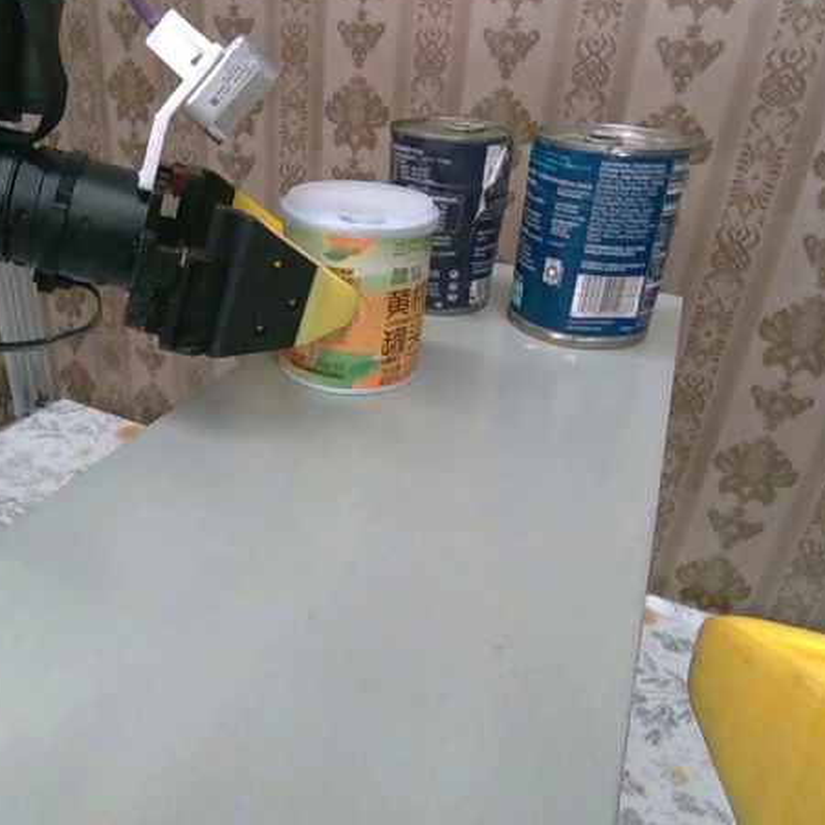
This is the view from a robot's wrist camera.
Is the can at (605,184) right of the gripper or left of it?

right

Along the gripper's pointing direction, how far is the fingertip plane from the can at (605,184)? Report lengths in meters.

0.305

